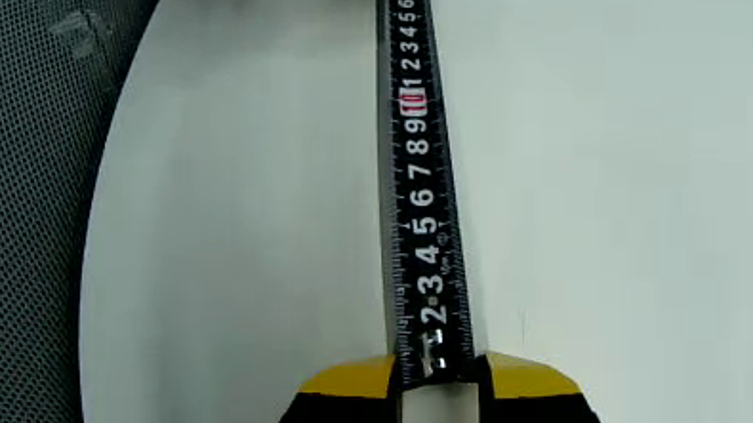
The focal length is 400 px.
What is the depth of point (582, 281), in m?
0.136
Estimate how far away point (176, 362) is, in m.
0.122
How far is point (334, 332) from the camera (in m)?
0.130
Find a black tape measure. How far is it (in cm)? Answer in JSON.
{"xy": [426, 275], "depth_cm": 12.6}
